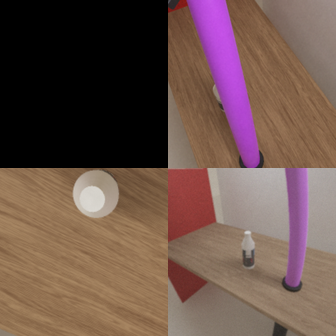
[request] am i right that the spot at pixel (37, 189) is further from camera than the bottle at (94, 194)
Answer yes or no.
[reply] yes
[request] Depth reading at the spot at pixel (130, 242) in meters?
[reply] approx. 0.557 meters
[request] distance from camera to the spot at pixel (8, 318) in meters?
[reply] approx. 0.638 meters
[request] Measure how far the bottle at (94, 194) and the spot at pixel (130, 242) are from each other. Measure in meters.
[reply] approx. 0.238 meters
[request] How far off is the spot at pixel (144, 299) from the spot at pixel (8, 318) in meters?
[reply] approx. 0.309 meters
